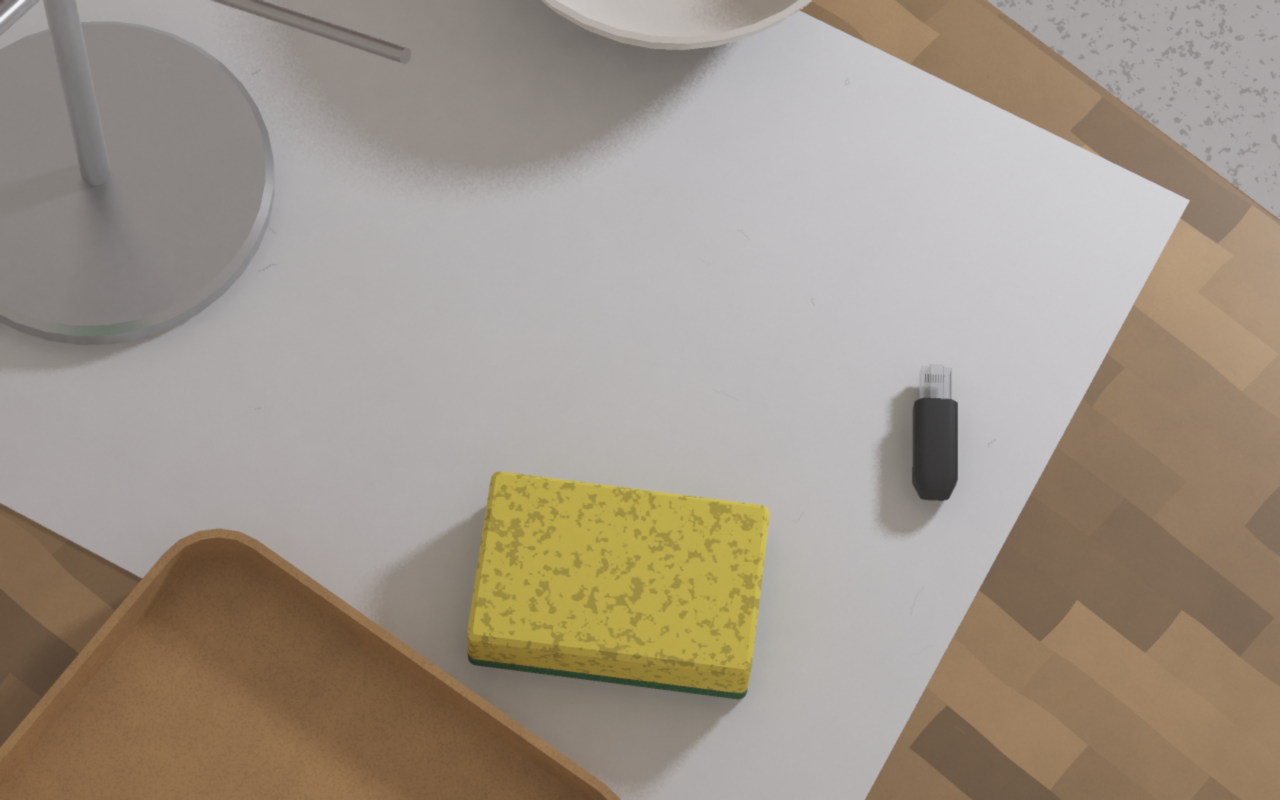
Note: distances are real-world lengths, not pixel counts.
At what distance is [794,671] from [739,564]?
0.157 feet

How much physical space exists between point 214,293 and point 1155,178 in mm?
374

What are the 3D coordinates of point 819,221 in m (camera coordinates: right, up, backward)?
(0.071, 0.070, -1.470)

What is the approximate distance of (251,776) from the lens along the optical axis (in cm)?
136.6

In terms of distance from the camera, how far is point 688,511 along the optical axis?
4.550 feet

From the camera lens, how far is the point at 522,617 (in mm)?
1368

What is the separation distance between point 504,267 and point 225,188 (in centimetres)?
11.2

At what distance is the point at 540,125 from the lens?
58.38 inches

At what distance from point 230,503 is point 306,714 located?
3.56 inches

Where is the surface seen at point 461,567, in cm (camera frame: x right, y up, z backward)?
(-6.7, -6.3, -140.5)

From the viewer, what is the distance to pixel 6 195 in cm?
144.6

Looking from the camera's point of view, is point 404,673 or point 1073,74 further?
point 1073,74

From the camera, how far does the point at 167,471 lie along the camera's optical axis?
4.649ft

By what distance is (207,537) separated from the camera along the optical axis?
1382 mm

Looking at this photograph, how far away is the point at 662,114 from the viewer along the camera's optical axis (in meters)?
1.487

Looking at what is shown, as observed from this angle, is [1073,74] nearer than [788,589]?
No

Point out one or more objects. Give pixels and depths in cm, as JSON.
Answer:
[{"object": "sponge", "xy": [618, 585], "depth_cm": 137.4}]

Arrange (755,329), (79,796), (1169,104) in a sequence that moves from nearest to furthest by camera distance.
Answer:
(79,796) < (755,329) < (1169,104)
